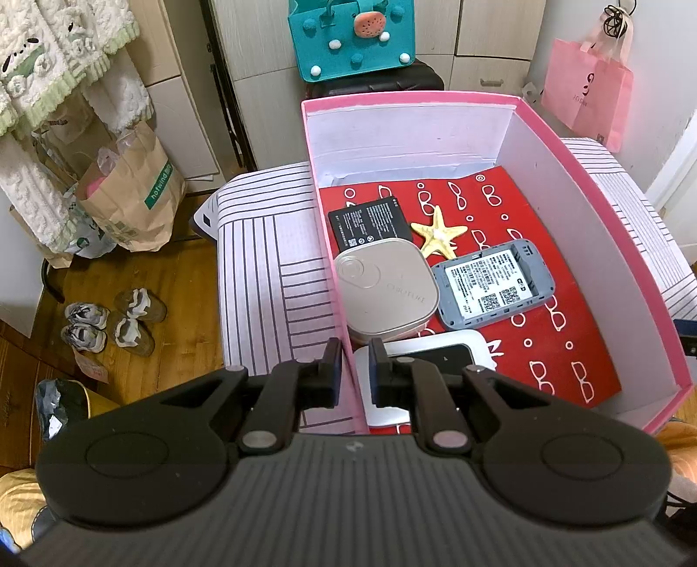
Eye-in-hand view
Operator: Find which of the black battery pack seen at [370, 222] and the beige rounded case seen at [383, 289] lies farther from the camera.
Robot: black battery pack
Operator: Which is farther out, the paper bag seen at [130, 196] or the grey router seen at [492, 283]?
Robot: paper bag
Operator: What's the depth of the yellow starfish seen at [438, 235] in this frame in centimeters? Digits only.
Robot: 27.2
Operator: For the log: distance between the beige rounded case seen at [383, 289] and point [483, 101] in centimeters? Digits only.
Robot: 19.6
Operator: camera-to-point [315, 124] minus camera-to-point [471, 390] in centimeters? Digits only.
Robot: 16.7
